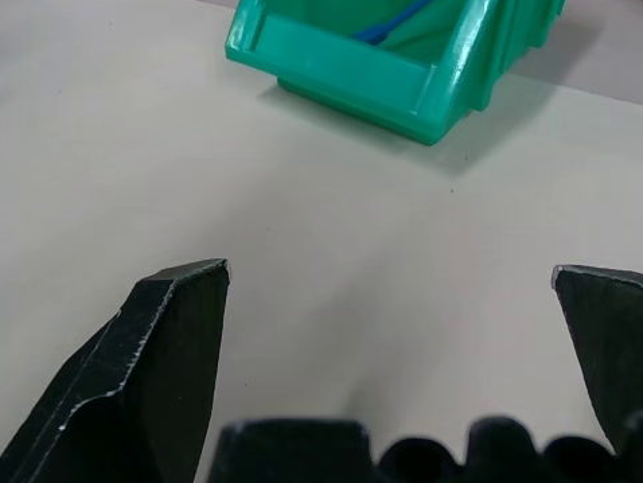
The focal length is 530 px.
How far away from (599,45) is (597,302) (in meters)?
0.262

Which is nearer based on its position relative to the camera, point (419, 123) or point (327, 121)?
point (419, 123)

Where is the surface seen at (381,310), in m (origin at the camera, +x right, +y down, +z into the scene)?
(0.020, 0.023, 0.178)

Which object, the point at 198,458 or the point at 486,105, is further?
the point at 486,105

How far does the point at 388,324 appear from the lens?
0.564 ft

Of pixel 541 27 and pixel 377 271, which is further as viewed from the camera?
pixel 541 27

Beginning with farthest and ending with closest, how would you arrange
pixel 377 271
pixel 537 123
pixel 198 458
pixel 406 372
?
pixel 537 123
pixel 377 271
pixel 406 372
pixel 198 458

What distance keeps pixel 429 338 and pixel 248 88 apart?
0.199 metres

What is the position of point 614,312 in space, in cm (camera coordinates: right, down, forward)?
(4.5, 1.1, 7.8)

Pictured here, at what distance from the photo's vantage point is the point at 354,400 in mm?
151

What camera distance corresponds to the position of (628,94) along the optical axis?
251mm

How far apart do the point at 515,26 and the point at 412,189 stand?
0.097 metres

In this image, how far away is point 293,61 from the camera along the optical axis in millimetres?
250

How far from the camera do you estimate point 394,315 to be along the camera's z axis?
0.175 meters

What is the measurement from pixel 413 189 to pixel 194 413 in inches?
6.70

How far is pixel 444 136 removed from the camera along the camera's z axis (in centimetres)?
24.6

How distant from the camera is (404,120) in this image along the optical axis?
229 mm

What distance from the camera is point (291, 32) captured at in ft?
0.827

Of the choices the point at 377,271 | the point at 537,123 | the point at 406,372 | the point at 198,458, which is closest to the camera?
the point at 198,458

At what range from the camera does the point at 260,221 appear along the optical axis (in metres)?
0.224

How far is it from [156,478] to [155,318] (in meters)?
0.019

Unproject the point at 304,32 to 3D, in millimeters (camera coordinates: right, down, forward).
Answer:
(-7, -96, 249)

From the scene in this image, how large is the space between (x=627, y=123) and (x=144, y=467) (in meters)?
0.248
